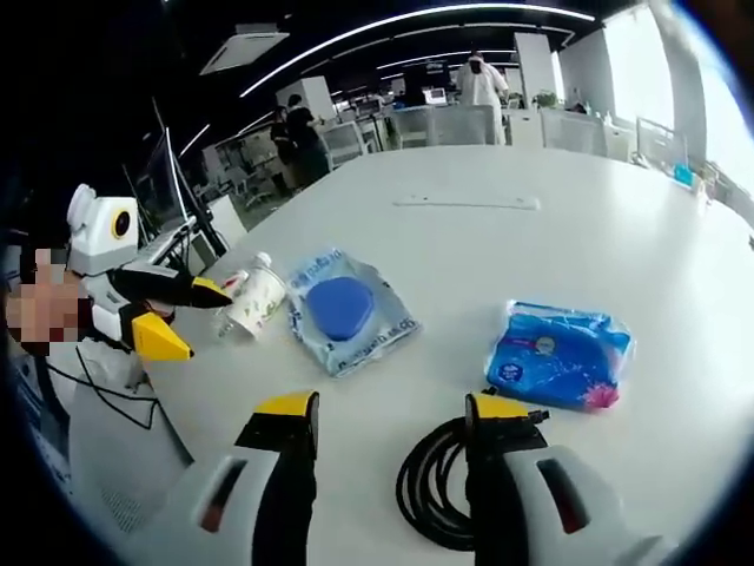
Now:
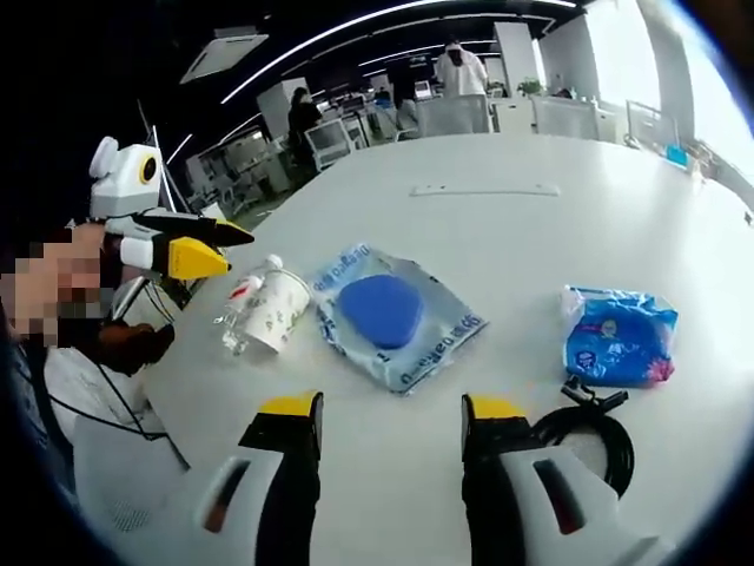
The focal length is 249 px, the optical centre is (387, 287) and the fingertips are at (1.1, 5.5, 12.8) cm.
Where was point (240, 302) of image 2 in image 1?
[229, 291]
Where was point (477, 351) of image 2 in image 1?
[406, 351]
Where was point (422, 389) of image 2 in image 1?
[352, 376]
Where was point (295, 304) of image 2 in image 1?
[270, 297]
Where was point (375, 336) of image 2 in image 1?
[328, 329]
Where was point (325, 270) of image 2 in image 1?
[302, 270]
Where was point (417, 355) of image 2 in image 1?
[356, 348]
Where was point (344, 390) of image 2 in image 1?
[299, 372]
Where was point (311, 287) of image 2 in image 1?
[288, 283]
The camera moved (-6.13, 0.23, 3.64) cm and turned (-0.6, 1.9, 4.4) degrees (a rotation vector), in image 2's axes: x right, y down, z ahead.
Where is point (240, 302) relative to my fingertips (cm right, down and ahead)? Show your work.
Match in image 1: (229, 291)
Lens distortion: too large to triangulate
Depth by eye: about 28.2 cm
Right of the camera: about -19.0 cm
Down from the camera: about 1.9 cm
From the fingertips = (right, down, depth) - fingertips = (-19.0, 1.9, 28.2) - (1.1, 5.5, 12.8) = (-20.1, -3.6, 15.4) cm
Between the fingers? no
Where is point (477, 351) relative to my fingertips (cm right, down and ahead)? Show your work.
Match in image 1: (406, 351)
Lens distortion: small
With the camera's turn undone = (406, 351) rotated by (0.6, -1.9, -4.4) degrees = (402, 347)
Parallax in x = 402 - 477 = -75 px
Pixels from centre = 402 - 387 = 15 px
Depth = (focal length * move right - pixels from centre * move ahead) / parallax = (249 * (-6.13) - 15 * 3.64) / (-75) = (-1526.37 - 54.6) / (-75) = -1580.97 / (-75) = 21.1 cm
Right of the camera: about 8.2 cm
Down from the camera: about 5.8 cm
From the fingertips = (right, down, depth) - fingertips = (8.2, 5.8, 21.1) - (1.1, 5.5, 12.8) = (7.1, 0.3, 8.3) cm
Between the fingers? no
